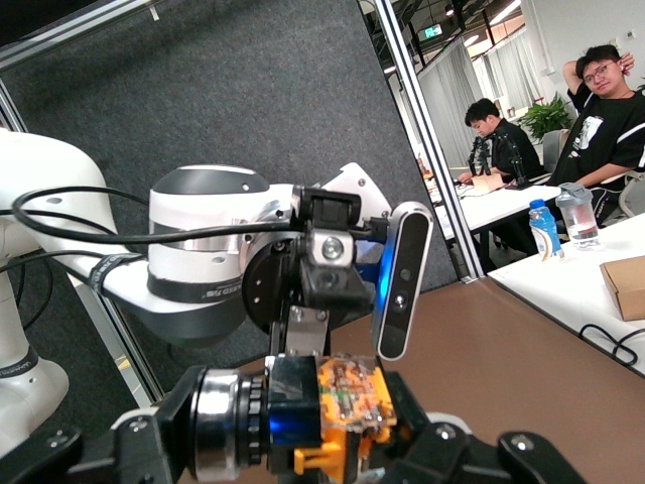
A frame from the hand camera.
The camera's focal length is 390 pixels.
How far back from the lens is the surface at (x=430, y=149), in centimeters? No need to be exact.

Approx. 122 cm.

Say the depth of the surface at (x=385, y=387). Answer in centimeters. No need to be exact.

Approx. 13 cm.

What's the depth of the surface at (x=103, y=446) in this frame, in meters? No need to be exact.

Approx. 0.11 m.

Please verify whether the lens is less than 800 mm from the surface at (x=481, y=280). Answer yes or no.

No.

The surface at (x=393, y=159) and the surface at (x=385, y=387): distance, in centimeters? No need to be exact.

Approx. 124 cm.

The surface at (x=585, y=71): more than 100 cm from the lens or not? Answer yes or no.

Yes.

